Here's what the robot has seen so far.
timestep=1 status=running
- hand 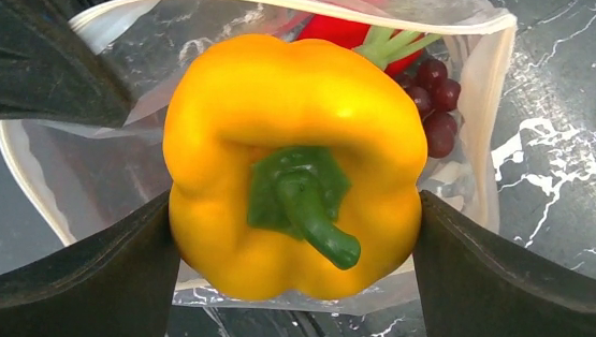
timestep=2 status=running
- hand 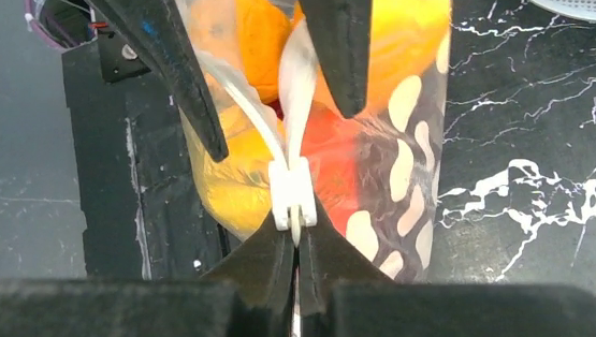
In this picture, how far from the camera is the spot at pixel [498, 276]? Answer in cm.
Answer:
32.5 cm
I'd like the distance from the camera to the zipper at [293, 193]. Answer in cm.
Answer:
11.2 cm
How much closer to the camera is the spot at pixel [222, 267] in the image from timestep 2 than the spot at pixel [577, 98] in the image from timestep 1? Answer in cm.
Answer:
21.9 cm
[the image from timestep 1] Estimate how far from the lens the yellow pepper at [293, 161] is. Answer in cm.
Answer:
11.7 cm
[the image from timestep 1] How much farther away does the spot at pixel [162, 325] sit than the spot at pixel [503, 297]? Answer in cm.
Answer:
4.4 cm
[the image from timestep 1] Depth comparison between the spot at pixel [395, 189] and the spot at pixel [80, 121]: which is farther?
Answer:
The spot at pixel [80, 121]
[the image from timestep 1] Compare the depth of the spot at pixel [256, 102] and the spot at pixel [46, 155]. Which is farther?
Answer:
The spot at pixel [46, 155]
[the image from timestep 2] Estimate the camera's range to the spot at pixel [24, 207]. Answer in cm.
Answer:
42.4 cm
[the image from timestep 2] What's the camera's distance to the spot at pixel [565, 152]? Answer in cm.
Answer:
33.7 cm
